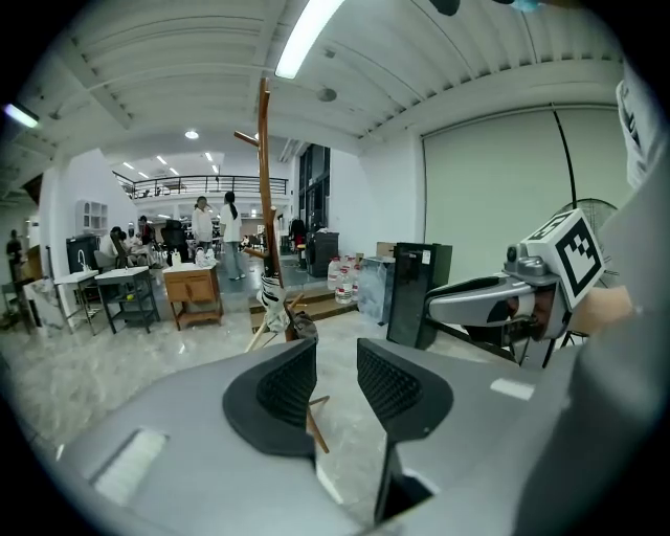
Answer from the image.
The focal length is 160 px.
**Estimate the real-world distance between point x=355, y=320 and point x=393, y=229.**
Roughly 1.36 meters.

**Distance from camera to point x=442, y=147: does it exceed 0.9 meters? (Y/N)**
Y.

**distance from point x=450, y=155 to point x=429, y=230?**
Roughly 0.99 meters.

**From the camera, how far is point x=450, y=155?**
Roughly 1.43 meters.

